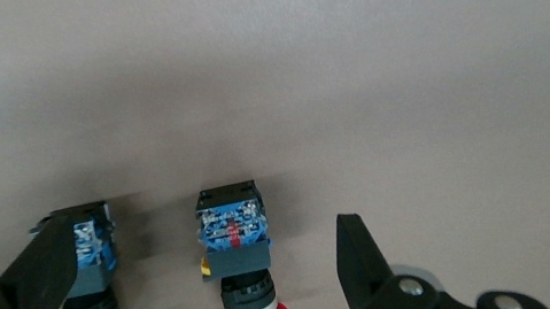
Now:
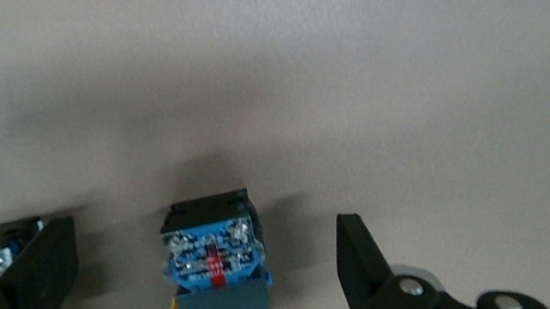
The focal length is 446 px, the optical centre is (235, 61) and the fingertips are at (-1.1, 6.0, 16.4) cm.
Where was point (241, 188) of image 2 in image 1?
[250, 180]
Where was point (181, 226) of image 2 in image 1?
[209, 206]
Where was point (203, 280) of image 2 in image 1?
[225, 242]
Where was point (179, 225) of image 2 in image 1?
[208, 205]
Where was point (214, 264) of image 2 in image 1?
[232, 231]
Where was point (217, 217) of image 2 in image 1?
[234, 199]
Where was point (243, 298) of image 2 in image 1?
[253, 254]
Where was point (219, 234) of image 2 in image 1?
[236, 210]
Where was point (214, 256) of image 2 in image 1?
[232, 226]
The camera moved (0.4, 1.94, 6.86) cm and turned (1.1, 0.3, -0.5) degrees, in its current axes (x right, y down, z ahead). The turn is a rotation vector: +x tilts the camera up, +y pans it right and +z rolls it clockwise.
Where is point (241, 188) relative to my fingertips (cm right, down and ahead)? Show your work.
Same point in image 1: (250, 180)
Lens distortion: small
Corrected for the turn = (250, 180) rotated by (-1.1, -0.3, 0.5) degrees = (247, 189)
Shift in x = 247 - 241 = 6 px, too small to triangulate
Depth by eye ≈ 18.2 cm
Right of the camera = (x - centre x) · depth / focal length = (241 - 235) · 18.2 / 446 = 0.2 cm
Down from the camera = (y - centre y) · depth / focal length = (188 - 61) · 18.2 / 446 = 5.2 cm
Offset = (right, down, depth) - fingertips = (0.2, 5.2, 18.2) - (-1.1, 6.0, 16.4) = (1.3, -0.8, 1.8) cm
Between the fingers? no
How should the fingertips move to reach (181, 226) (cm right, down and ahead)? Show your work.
Same point in image 1: (209, 206)
Lens distortion: small
Corrected for the turn = (209, 206) rotated by (-1.1, -0.3, 0.5) degrees = (205, 215)
Shift in x = 205 - 181 = 24 px
Pixels from centre = 205 - 235 = -30 px
Depth = (focal length · move right - pixels from centre · move ahead) / shift = (446 · 0.4 - (-30) · 6.86) / 24 = (178.4 - (-205.8)) / 24 = 384.2 / 24 = 16.0 cm
Right of the camera = (x - centre x) · depth / focal length = (181 - 235) · 16.0 / 446 = -1.9 cm
Down from the camera = (y - centre y) · depth / focal length = (226 - 61) · 16.0 / 446 = 5.9 cm
Offset = (right, down, depth) - fingertips = (-1.9, 5.9, 16.0) - (-1.1, 6.0, 16.4) = (-0.8, -0.1, -0.4) cm
Between the fingers? yes
